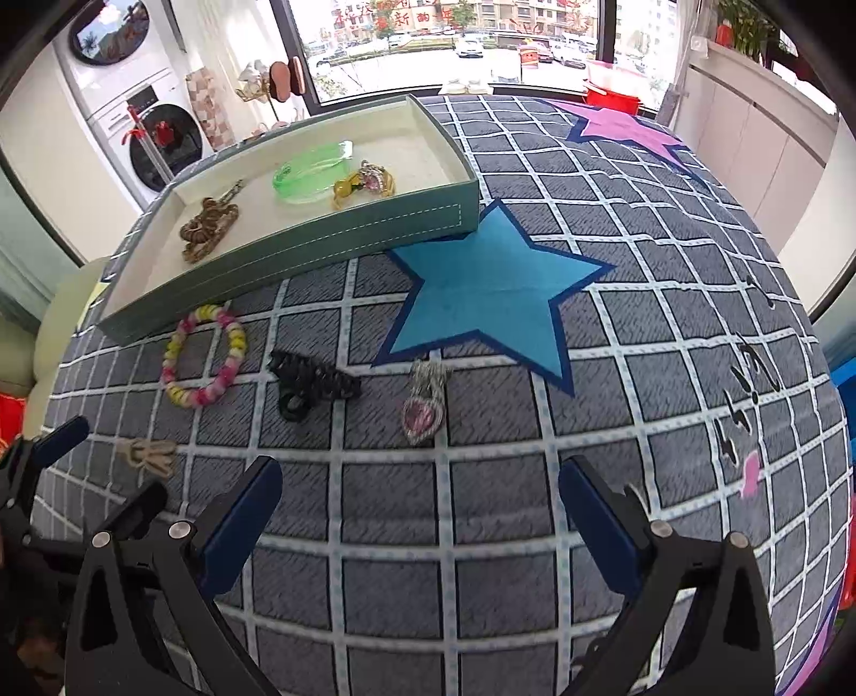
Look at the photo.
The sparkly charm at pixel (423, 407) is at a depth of 0.128 metres.
